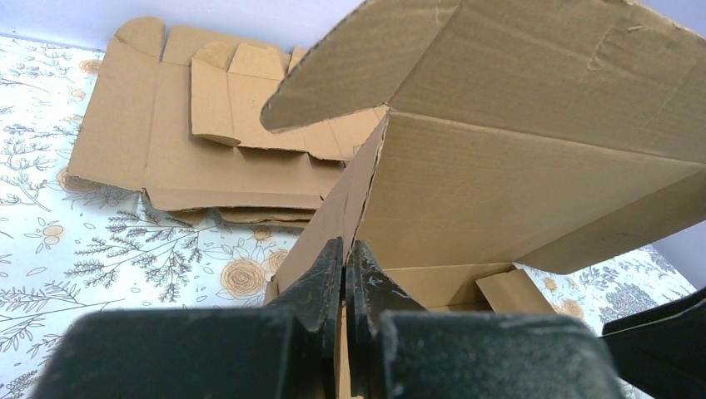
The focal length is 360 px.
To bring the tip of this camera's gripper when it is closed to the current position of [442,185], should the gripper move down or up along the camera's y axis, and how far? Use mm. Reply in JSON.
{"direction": "up", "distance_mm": 28}

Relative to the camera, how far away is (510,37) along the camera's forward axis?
109mm

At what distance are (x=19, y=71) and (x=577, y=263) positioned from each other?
0.632 metres

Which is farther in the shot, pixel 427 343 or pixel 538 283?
pixel 538 283

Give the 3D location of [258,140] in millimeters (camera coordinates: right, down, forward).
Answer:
(-118, -77, 440)

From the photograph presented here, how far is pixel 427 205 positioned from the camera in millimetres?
202

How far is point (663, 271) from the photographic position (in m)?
0.597

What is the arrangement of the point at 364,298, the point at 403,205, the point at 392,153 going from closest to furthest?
the point at 364,298
the point at 392,153
the point at 403,205

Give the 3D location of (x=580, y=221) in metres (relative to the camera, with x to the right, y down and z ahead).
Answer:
(0.183, 0.015, 0.288)

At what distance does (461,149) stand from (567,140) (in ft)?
0.184

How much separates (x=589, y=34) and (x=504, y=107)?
0.035 metres

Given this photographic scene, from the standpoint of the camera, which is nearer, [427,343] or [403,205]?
[427,343]

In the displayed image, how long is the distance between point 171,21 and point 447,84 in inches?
20.97

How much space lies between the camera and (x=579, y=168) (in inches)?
7.94

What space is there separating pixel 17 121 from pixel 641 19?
0.489 m

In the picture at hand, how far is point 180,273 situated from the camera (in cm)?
30.3

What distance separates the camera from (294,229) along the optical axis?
0.381 metres

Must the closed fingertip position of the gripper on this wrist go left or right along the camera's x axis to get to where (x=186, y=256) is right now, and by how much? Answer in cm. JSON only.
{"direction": "left", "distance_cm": 14.8}

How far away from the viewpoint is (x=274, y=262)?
13.54 inches

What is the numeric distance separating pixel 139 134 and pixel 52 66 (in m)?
0.163

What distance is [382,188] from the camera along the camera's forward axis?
0.568 ft

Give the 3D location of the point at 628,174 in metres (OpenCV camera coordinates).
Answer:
(0.171, -0.018, 0.220)

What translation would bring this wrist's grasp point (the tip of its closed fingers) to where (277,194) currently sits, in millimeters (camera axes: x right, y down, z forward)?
(-82, -28, 243)

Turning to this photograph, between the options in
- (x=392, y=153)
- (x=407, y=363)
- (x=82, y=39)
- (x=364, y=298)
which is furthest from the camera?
(x=82, y=39)

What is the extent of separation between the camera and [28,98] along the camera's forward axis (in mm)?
376

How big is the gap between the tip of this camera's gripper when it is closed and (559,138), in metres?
0.112

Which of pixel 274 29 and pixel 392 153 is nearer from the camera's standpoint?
pixel 392 153
